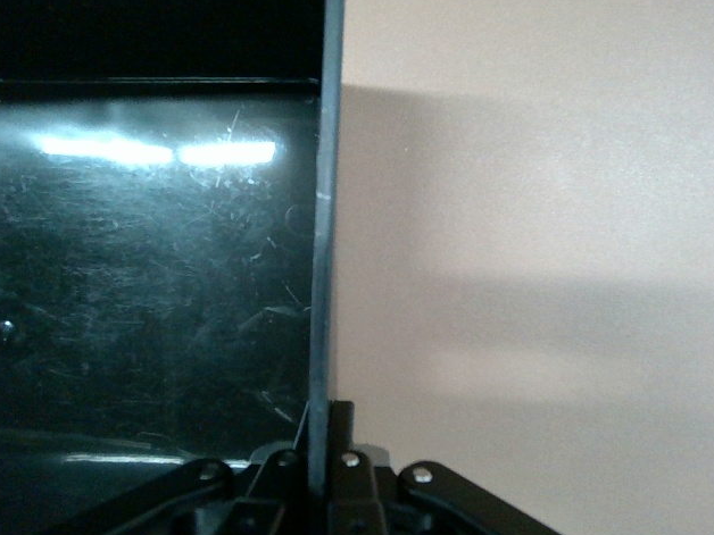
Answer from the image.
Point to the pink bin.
I can't answer that: there isn't a pink bin in the photo.
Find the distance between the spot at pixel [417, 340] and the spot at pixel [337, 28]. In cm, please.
approx. 13.9cm
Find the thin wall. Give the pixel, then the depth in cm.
[326, 223], 9.9cm
